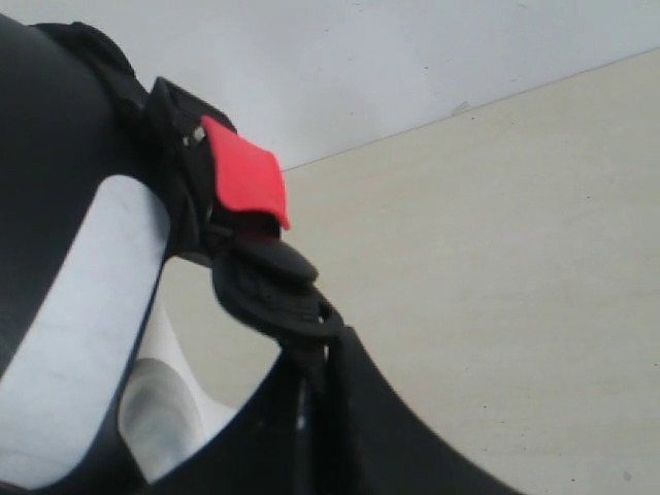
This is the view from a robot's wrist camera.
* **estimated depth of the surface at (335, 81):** 527 mm
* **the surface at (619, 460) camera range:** 278 mm
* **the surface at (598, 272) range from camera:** 345 mm
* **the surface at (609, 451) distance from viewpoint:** 283 mm
